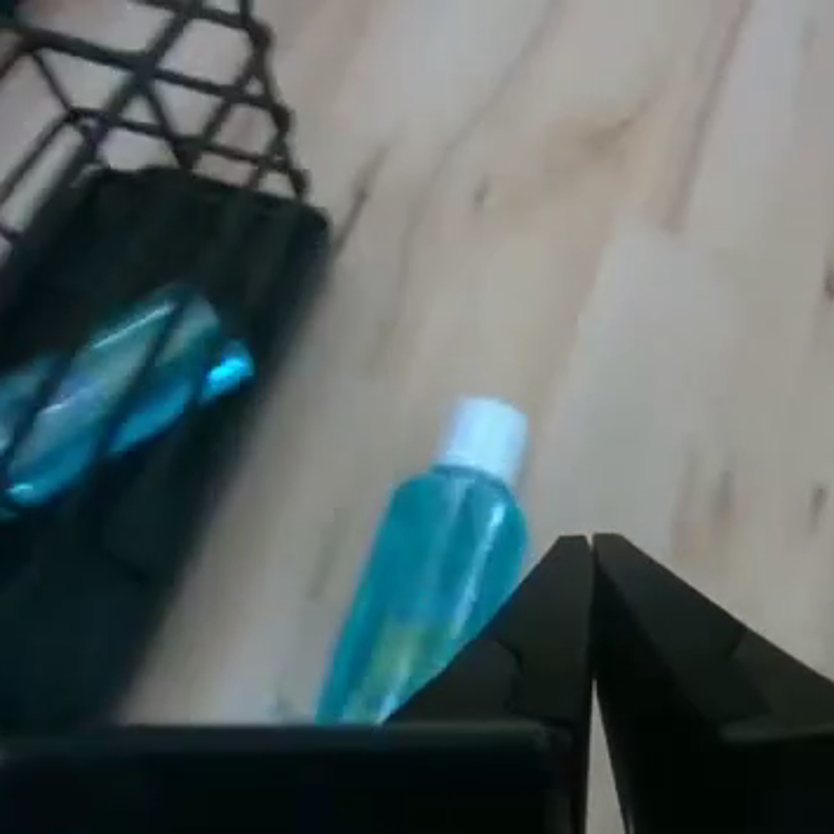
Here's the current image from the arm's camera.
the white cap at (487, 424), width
2.1 centimetres

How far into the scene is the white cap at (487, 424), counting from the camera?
20.4 centimetres

